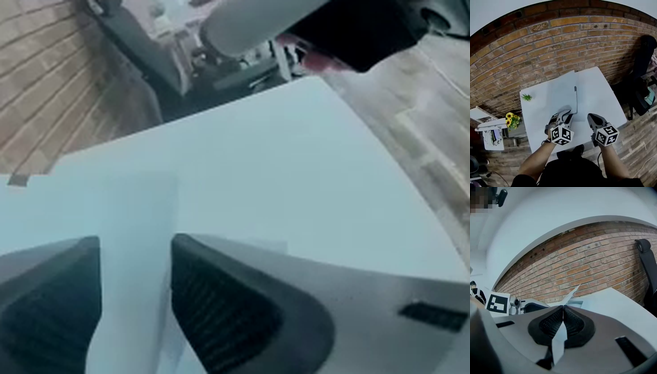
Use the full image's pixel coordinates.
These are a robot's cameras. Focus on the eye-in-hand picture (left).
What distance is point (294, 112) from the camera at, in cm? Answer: 44.0 centimeters
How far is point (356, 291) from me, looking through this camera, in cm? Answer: 7.3 centimeters
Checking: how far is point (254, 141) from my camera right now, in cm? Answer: 42.2 centimeters
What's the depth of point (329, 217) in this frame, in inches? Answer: 11.9 inches
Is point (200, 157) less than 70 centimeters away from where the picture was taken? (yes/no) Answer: yes
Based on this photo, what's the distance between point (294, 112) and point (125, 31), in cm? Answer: 73.0 centimeters
